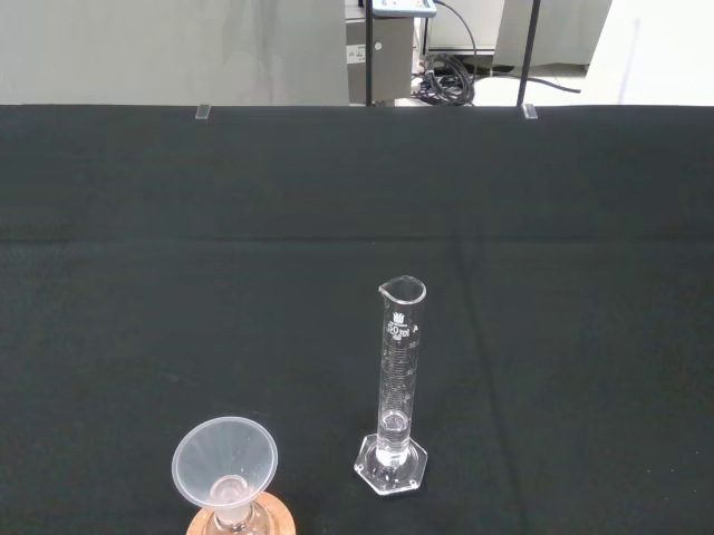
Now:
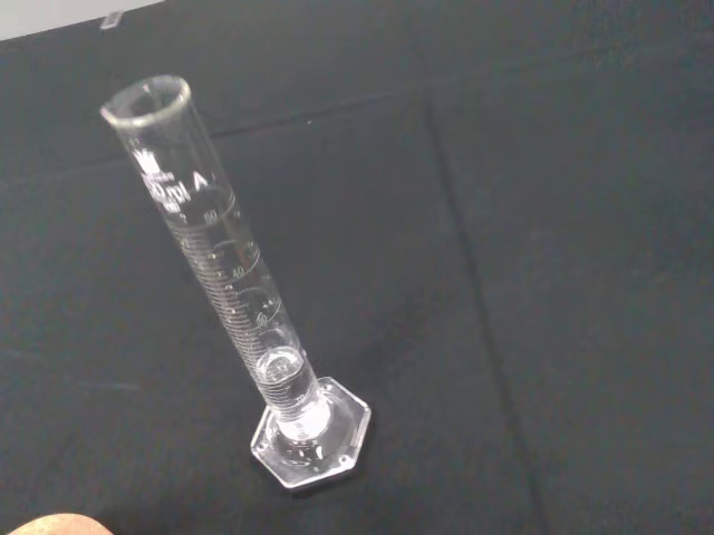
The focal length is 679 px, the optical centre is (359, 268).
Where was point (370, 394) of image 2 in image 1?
[424, 444]
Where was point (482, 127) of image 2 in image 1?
[493, 277]
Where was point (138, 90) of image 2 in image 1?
[398, 281]
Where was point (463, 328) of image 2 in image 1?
[482, 414]
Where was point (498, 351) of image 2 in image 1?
[503, 432]
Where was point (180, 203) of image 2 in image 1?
[402, 337]
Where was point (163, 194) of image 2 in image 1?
[396, 332]
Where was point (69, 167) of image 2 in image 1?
[190, 237]
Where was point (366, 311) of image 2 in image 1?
[420, 391]
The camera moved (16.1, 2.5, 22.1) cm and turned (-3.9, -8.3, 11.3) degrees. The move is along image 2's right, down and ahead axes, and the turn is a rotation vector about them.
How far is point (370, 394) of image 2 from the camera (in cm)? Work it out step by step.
In image 1: (424, 444)
Lens distortion: small
With the camera's turn undone = (424, 444) rotated by (3.9, 8.3, -11.3) degrees = (553, 374)
Shift in x = 553 − 370 = 183 px
Pixels from centre = 553 − 359 = 194 px
Depth = (focal length × move right − pixels from centre × move ahead) ÷ shift = (679 × 16.1 − 194 × 22.1) ÷ 183 = (10931.9 − 4287.4) ÷ 183 = 6644.5 ÷ 183 = 36.3 cm
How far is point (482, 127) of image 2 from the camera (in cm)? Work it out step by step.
In image 1: (493, 277)
Lens distortion: small
With the camera's turn undone = (493, 277) rotated by (3.9, 8.3, -11.3) degrees = (593, 193)
Shift in x = 593 − 482 = 111 px
Pixels from centre = 593 − 359 = 234 px
Depth = (focal length × move right − pixels from centre × move ahead) ÷ shift = (679 × 16.1 − 234 × 22.1) ÷ 111 = (10931.9 − 5171.4) ÷ 111 = 5760.5 ÷ 111 = 51.9 cm
